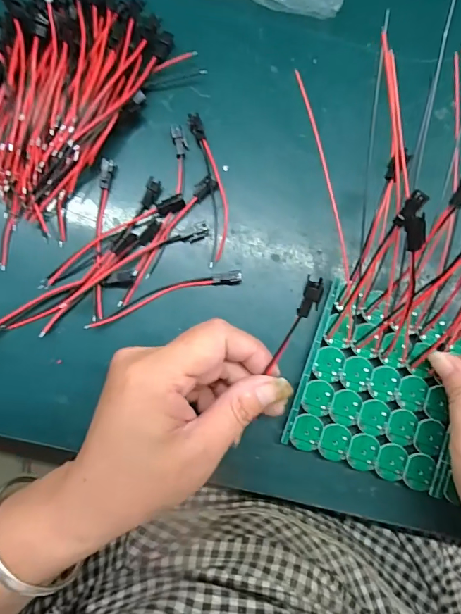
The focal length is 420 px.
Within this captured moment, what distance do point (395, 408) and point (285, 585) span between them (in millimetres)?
145

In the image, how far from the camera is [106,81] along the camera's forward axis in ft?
0.86

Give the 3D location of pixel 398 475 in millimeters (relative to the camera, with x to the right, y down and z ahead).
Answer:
(103, 104, 258)

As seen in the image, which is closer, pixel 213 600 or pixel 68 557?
pixel 68 557

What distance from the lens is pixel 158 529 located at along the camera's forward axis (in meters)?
0.33

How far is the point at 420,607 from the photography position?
33.6cm

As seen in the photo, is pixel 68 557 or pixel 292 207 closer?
pixel 68 557

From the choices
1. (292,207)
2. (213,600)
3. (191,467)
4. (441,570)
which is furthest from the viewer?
(441,570)

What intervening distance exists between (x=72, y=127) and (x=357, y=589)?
0.37m

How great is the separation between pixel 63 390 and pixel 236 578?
17.7 cm

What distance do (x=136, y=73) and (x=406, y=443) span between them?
0.955 feet

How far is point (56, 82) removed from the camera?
252 millimetres

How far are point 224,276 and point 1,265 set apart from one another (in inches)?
5.56

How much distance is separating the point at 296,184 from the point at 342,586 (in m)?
0.29

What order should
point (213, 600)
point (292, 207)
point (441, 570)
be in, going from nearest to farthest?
point (213, 600)
point (292, 207)
point (441, 570)

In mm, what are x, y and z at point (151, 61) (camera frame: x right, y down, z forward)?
(-52, -162, 277)

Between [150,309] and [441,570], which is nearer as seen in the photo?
[150,309]

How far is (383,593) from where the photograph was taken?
320 millimetres

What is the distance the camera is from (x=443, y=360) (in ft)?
0.81

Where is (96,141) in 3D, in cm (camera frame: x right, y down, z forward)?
(-8.3, -10.3, 26.2)

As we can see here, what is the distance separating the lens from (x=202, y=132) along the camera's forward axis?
0.28 metres

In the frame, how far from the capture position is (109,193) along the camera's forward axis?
0.28 meters

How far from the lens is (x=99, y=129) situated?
0.26m
